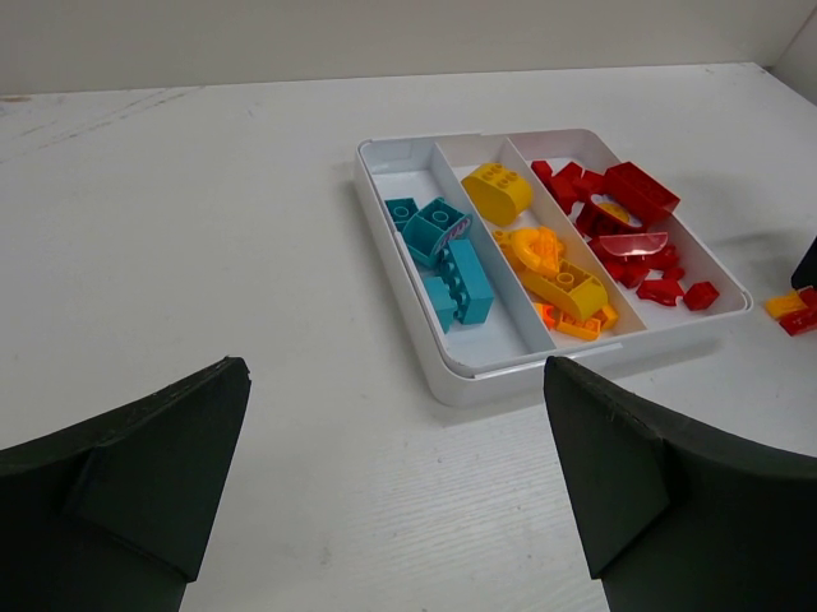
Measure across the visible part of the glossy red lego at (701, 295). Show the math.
True span ≈ 2.6 cm
Edge pixels: (689, 308), (711, 285)
Span in pixels = √((711 - 689)² + (308 - 285)²) = 32 px
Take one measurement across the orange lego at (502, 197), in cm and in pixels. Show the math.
True span ≈ 5.7 cm
Edge pixels: (477, 170), (519, 215)
Span in pixels = √((519 - 477)² + (215 - 170)²) = 62 px
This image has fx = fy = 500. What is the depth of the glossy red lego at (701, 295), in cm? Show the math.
Depth = focal length × true span / span in pixels = 500 × 2.6 / 32 = 40.6 cm
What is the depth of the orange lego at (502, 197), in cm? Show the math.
Depth = focal length × true span / span in pixels = 500 × 5.7 / 62 = 46.0 cm
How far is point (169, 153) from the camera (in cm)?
49.3
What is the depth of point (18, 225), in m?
0.41
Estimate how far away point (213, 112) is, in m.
0.54
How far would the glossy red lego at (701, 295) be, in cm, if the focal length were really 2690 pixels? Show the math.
Depth = focal length × true span / span in pixels = 2690 × 2.6 / 32 = 218.6 cm
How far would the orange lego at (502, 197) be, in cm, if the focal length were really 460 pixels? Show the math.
Depth = focal length × true span / span in pixels = 460 × 5.7 / 62 = 42.3 cm
